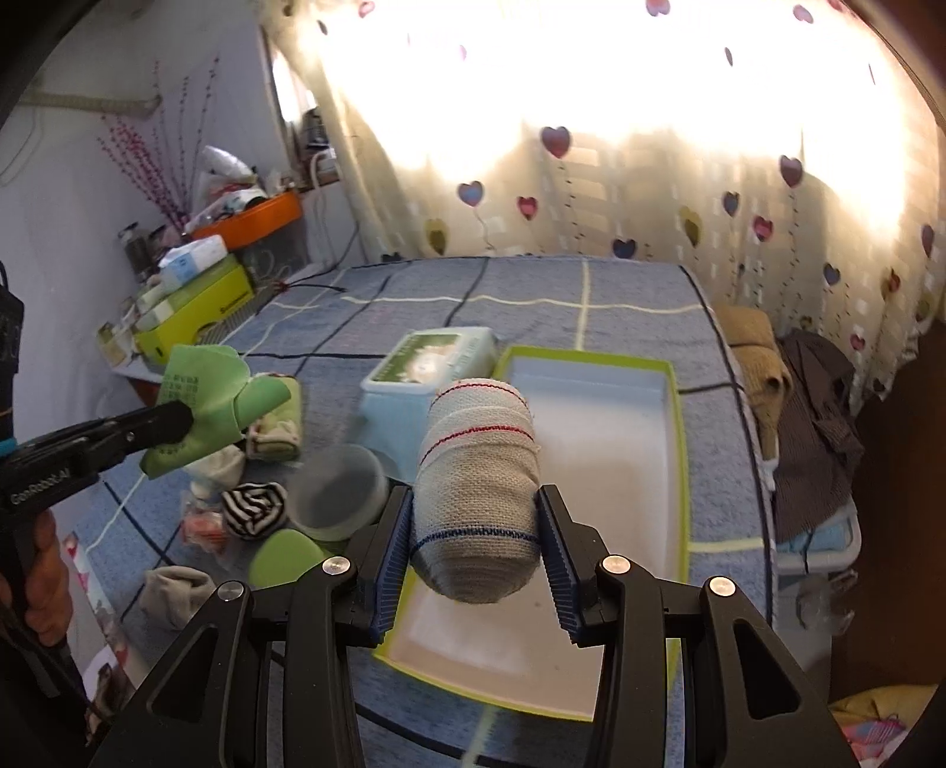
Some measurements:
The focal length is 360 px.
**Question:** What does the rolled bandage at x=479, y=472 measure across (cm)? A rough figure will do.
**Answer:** 4 cm.

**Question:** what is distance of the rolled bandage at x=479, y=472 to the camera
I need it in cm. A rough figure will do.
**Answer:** 11 cm.

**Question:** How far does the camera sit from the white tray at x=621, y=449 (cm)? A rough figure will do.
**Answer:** 27 cm.

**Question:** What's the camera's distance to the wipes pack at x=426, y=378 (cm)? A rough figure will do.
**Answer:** 26 cm.

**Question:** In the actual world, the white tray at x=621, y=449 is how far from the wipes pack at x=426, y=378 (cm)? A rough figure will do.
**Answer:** 16 cm.

